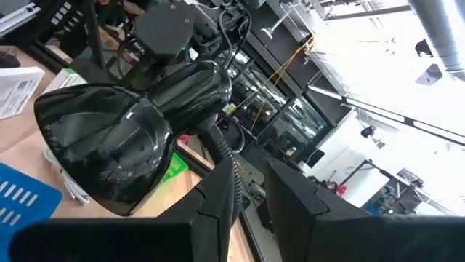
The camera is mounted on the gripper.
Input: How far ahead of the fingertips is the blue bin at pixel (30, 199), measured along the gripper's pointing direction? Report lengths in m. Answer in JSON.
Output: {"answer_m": 0.10}
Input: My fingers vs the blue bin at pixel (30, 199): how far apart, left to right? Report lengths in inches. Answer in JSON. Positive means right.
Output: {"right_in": -9}
